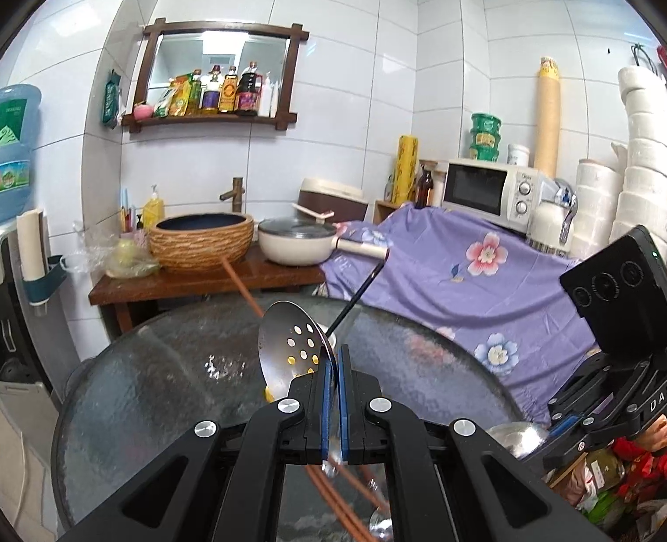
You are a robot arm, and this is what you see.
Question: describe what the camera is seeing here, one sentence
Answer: A black gripper holds a slotted metal spoon over a round dark glass table in a white-tiled room, with a wooden bench, a mirror shelf of bottles and a purple floral cloth behind it.

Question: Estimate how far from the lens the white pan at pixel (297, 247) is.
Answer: 33.1 inches

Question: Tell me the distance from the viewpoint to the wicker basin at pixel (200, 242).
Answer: 28.1 inches

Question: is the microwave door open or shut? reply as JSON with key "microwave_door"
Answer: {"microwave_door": "shut"}

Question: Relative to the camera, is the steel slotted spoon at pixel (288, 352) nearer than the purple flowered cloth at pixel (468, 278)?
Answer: yes

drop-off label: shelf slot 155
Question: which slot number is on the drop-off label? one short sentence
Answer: The drop-off label says slot 155.

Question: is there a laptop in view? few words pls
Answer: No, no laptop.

